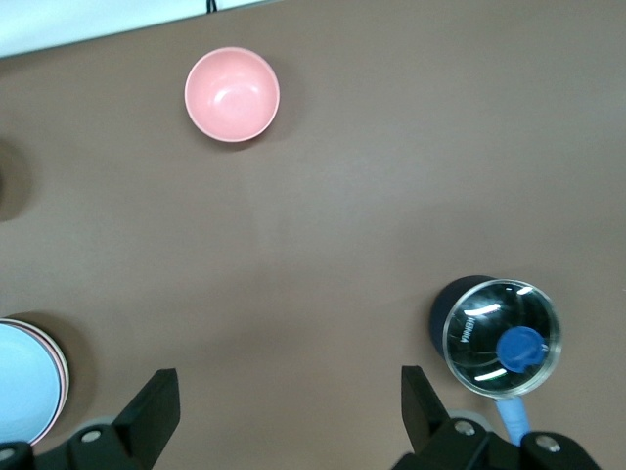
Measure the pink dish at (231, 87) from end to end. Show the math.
Actual size ≈ 13.5 cm
Edges: (232, 47), (232, 141)
Size in the image = 141 - 47 = 94 px
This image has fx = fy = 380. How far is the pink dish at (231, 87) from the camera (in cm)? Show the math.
Depth = focal length * actual size / size in the image = 380 * 13.5 / 94 = 54.6 cm
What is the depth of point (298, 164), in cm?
59.9
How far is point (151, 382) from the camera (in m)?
0.136
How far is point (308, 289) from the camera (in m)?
0.605
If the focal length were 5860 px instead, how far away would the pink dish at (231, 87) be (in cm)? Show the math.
Depth = focal length * actual size / size in the image = 5860 * 13.5 / 94 = 841.6 cm
